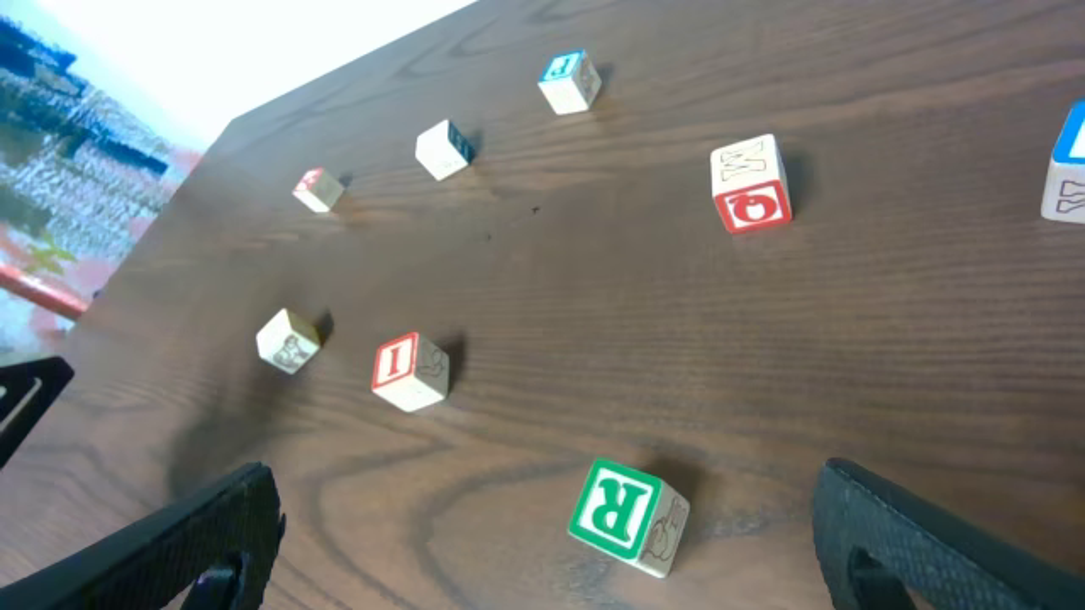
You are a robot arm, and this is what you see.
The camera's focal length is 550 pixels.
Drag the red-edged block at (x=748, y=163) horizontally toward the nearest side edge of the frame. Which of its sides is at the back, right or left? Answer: left
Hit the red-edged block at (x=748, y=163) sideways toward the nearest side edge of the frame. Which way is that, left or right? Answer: right
